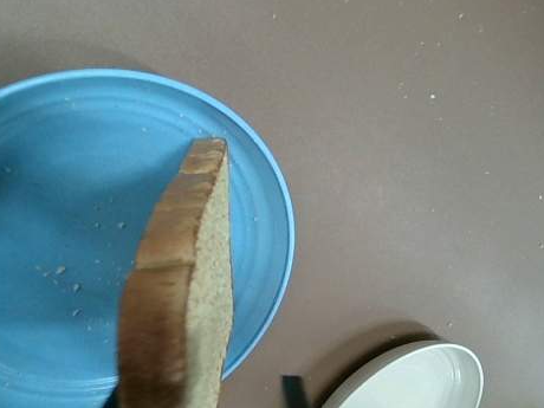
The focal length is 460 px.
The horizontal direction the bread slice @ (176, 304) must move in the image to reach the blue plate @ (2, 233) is left.
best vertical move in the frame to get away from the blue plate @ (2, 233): down
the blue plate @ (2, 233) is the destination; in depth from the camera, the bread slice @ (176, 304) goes farther
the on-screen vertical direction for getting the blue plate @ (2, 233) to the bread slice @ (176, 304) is down
